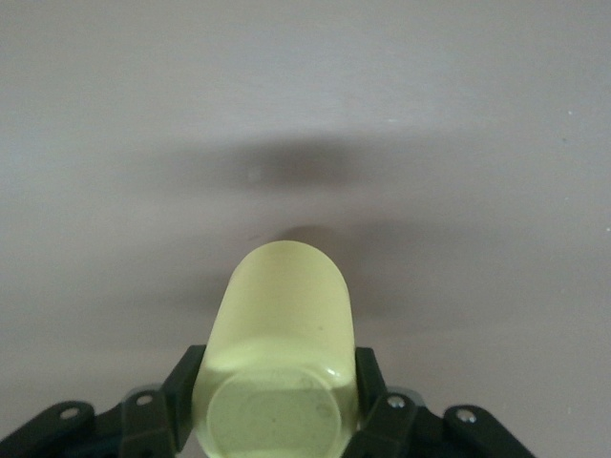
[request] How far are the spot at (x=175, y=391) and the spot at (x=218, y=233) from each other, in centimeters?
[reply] about 13.6 centimeters
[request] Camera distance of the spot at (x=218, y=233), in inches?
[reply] about 9.7 inches
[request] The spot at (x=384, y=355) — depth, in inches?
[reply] about 10.5 inches
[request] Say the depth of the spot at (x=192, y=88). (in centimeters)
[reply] about 22.6 centimeters
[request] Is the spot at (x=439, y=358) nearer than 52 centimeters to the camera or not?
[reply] yes
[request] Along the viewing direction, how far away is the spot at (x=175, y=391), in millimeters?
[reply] about 122 millimeters
